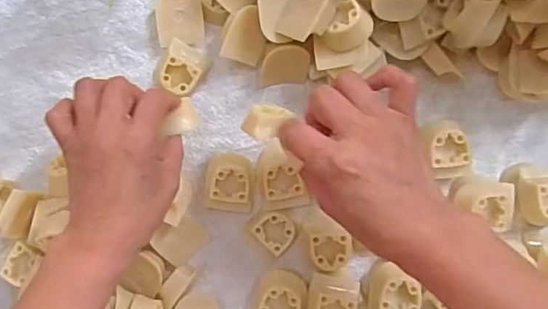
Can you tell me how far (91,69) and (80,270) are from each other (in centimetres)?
19.4

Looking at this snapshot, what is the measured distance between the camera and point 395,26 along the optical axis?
1.293 ft

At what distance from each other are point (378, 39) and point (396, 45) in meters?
0.01

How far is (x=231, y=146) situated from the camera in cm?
42.5

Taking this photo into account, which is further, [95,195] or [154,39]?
[154,39]

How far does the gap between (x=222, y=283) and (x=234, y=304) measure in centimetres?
2.0

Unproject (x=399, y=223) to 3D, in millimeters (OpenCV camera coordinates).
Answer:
(70, 38, 302)

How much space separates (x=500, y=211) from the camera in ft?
1.39

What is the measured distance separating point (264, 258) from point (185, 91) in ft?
0.52

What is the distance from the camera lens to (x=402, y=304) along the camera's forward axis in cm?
42.1

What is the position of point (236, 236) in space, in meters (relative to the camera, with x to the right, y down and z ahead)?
(-0.034, 0.069, 0.434)

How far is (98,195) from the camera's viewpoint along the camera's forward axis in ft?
0.99

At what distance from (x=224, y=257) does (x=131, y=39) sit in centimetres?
20.5

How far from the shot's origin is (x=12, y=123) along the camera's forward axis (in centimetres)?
40.5

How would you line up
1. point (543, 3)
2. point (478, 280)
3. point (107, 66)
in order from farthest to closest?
point (107, 66)
point (543, 3)
point (478, 280)

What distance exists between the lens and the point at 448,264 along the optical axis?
0.30m

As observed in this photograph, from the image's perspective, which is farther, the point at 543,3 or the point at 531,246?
the point at 531,246

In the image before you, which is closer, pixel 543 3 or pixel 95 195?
pixel 95 195

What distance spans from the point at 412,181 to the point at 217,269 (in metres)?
0.20

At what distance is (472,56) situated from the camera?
43.7cm

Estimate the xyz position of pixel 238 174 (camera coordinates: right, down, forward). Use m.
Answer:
(-0.029, 0.015, 0.399)

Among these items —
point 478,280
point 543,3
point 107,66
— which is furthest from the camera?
point 107,66

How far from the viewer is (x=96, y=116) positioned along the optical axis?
1.034ft
